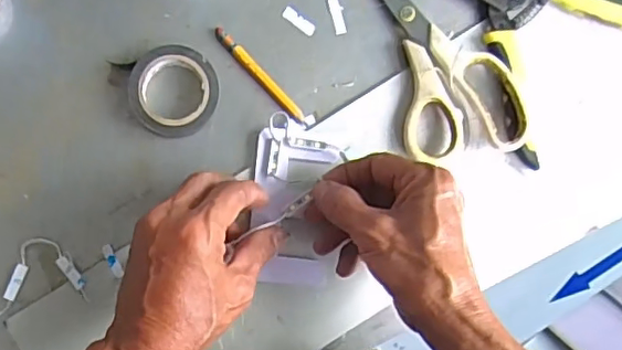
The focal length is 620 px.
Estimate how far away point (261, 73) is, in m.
0.438
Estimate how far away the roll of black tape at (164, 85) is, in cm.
43.2
